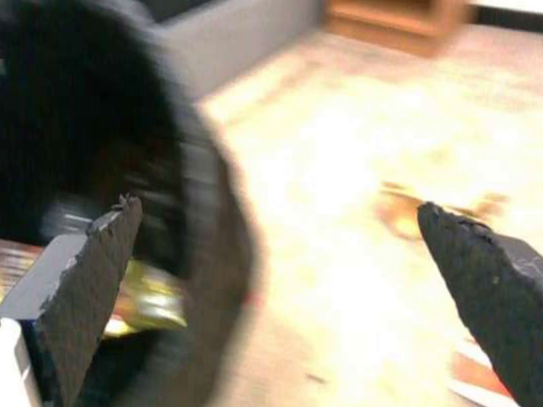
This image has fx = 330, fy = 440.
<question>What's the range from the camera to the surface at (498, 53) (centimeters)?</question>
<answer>The depth is 105.2 centimeters.</answer>
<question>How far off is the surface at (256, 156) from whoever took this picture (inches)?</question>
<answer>Somewhere near 31.4 inches.</answer>
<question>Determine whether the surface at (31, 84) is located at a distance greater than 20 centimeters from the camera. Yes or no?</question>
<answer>yes</answer>
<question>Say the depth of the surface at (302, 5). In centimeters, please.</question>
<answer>118.8 centimeters from the camera.</answer>
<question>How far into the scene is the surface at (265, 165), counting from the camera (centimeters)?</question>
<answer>I'd estimate 77.5 centimeters.</answer>
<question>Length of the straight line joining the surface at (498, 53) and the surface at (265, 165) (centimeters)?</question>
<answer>~81.7 centimeters</answer>
